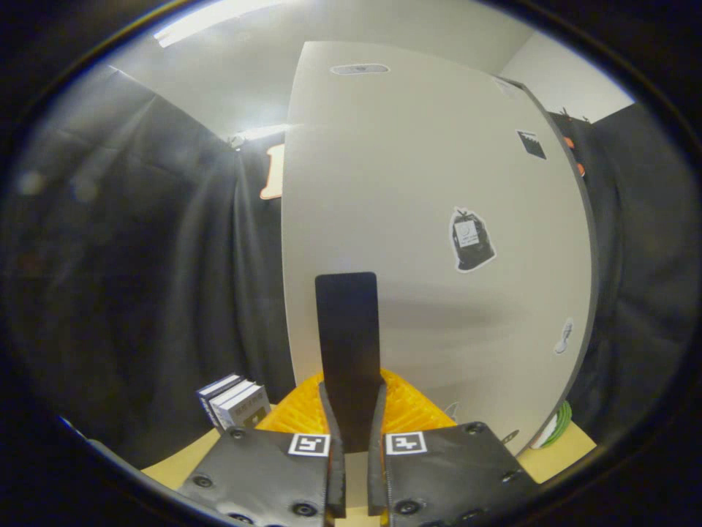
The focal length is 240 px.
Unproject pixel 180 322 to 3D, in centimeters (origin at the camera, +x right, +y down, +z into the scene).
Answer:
(-54.8, 20.7, 60.3)

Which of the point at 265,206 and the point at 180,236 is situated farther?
the point at 265,206

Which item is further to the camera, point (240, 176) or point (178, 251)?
point (240, 176)

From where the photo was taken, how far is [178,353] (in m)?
0.561

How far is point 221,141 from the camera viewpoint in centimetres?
81.4

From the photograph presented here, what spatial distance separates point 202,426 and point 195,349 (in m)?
0.328

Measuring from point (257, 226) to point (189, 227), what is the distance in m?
0.283

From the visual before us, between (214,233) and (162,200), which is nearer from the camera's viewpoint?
(162,200)

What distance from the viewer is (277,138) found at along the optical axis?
928 mm

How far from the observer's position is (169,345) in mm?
535

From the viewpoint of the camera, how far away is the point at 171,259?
1.991ft

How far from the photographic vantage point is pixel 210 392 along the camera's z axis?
38.0 cm

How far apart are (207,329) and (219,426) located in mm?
416

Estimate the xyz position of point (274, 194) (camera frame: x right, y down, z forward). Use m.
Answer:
(-0.312, -0.325, 0.909)

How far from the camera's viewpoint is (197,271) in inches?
28.22

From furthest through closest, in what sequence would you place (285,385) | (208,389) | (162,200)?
(285,385)
(162,200)
(208,389)

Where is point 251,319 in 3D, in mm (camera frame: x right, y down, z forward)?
(-391, 248, 863)

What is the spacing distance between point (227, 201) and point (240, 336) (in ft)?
2.113

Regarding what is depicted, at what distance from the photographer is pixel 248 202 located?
922 millimetres

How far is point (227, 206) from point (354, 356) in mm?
999

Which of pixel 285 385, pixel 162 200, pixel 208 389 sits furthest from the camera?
pixel 285 385

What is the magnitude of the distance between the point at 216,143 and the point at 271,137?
26.3 cm

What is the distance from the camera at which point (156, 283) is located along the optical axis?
0.540 m
